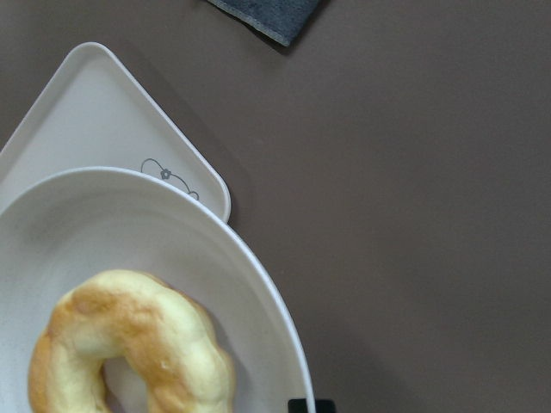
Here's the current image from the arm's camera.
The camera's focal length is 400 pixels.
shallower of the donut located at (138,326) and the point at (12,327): donut located at (138,326)
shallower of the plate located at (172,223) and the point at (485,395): plate located at (172,223)
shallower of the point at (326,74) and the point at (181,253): point at (181,253)
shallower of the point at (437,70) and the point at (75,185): point at (75,185)
